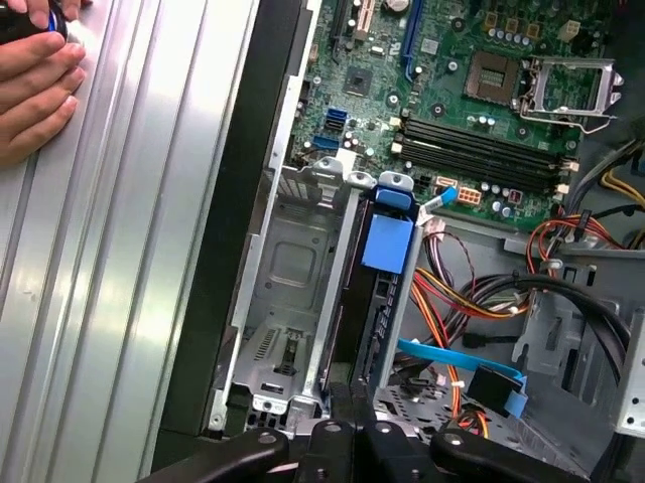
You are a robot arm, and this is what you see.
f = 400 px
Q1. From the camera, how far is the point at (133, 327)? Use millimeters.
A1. approximately 355 millimeters

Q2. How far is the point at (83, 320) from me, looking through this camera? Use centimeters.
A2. approximately 35.3 centimeters

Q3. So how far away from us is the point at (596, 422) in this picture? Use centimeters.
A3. approximately 25.2 centimeters

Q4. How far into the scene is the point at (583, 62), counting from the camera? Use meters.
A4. approximately 0.320 meters

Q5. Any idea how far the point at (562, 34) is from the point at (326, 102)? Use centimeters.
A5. approximately 20.7 centimeters

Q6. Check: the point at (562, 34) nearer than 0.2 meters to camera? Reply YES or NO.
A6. NO

